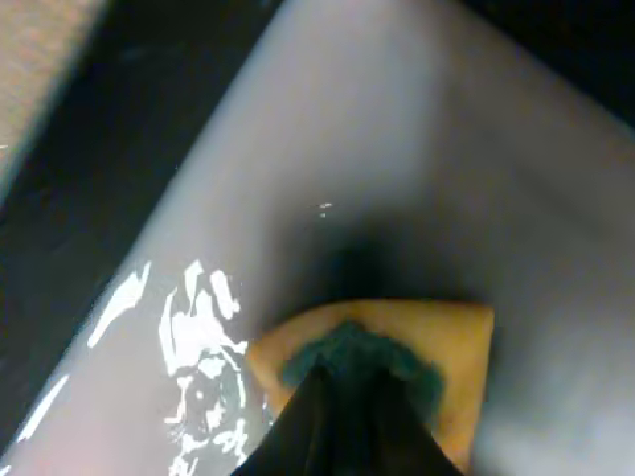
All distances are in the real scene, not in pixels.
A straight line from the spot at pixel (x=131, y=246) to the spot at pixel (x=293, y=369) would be 0.047 meters long.
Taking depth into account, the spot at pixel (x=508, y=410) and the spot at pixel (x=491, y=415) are 0.005 meters apart.
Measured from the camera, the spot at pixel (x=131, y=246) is 0.103 meters away.
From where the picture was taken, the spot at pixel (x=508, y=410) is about 0.106 meters away.
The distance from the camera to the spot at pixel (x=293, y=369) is 0.097 meters.
